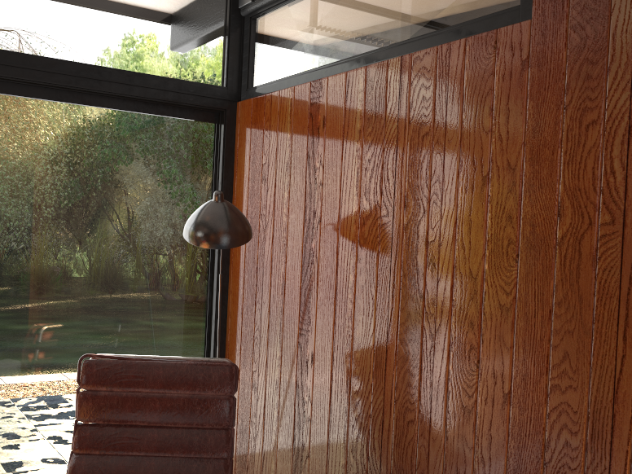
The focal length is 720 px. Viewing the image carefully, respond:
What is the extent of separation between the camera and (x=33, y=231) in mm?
2930

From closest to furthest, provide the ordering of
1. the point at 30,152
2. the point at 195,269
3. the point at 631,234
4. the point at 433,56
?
the point at 631,234 → the point at 433,56 → the point at 30,152 → the point at 195,269

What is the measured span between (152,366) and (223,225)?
1.92 feet

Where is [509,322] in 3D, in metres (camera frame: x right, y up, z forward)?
(0.52, -0.23, 1.97)

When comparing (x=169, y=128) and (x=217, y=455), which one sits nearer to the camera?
(x=217, y=455)

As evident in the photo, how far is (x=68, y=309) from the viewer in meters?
3.02

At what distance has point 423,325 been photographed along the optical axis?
7.41ft

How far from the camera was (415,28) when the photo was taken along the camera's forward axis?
7.86 ft

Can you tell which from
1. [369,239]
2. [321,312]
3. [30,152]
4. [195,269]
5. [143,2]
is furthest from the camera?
[195,269]

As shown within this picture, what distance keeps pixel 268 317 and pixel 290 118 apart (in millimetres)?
834

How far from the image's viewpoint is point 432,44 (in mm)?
2305

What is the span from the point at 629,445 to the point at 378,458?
0.94m

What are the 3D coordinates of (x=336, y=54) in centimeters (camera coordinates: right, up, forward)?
(8, 69, 277)

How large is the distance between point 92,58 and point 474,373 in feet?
6.63

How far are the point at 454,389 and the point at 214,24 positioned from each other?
204cm

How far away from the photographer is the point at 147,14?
313 cm

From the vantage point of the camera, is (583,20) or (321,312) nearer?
(583,20)

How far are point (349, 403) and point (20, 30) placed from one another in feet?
6.33

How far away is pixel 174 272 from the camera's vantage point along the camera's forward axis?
3.28 metres

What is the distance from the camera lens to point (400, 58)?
240 cm

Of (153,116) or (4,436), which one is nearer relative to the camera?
(4,436)

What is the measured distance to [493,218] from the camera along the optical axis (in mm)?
2034

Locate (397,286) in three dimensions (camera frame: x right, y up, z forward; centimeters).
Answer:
(27, -16, 236)
